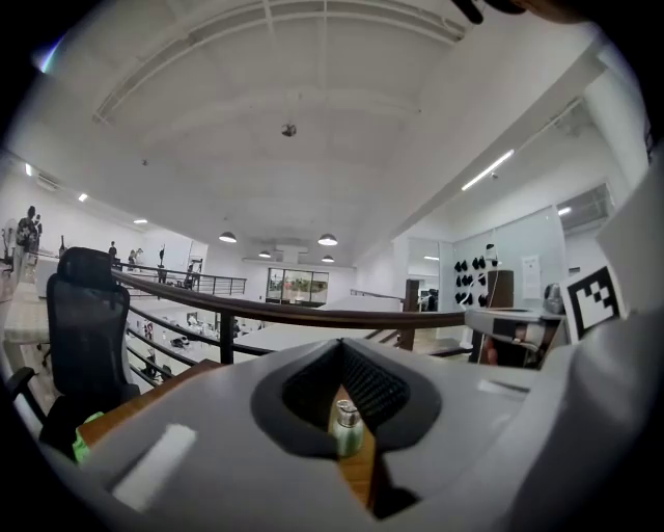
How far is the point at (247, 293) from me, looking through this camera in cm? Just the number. 560
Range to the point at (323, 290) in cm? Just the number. 604
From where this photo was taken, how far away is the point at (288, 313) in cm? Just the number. 64
